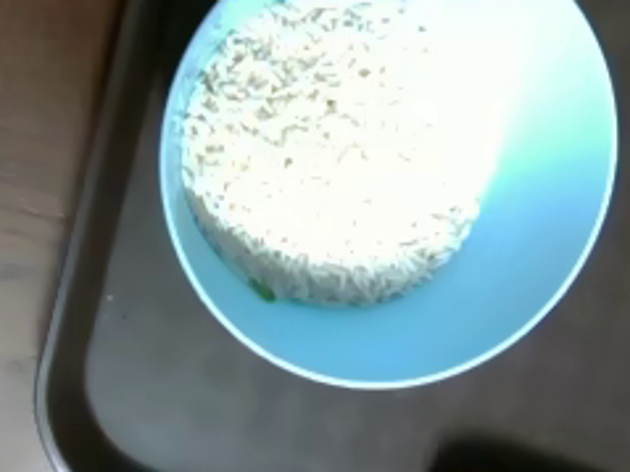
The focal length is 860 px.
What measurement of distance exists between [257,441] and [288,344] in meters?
0.06

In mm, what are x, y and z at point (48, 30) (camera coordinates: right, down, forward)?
(-76, -59, 235)

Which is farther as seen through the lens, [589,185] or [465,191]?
[465,191]

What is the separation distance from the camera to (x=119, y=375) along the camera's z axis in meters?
0.26

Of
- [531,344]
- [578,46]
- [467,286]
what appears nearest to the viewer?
[578,46]

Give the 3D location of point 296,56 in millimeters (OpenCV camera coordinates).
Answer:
(-6, -50, 240)

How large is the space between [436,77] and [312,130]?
0.04 meters

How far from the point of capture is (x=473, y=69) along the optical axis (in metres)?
0.26

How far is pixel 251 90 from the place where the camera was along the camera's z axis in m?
0.23

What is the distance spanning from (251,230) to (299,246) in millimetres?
16

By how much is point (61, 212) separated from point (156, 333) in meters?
0.05

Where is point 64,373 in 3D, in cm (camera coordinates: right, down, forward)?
(-7.6, 4.2, 25.3)

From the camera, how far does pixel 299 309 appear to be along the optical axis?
0.830 feet

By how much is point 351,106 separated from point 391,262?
49mm

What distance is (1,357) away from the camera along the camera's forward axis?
24.8 centimetres

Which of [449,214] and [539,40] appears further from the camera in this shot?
[449,214]

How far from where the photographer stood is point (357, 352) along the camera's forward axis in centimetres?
24.3

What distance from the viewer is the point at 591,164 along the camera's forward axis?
0.781 ft

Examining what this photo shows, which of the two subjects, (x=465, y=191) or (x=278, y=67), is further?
(x=465, y=191)

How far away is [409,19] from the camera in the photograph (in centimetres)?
25.4

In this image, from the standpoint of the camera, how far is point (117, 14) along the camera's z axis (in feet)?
0.79

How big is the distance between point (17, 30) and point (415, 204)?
0.13 meters

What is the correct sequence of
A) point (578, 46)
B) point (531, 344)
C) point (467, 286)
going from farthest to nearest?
point (531, 344) → point (467, 286) → point (578, 46)
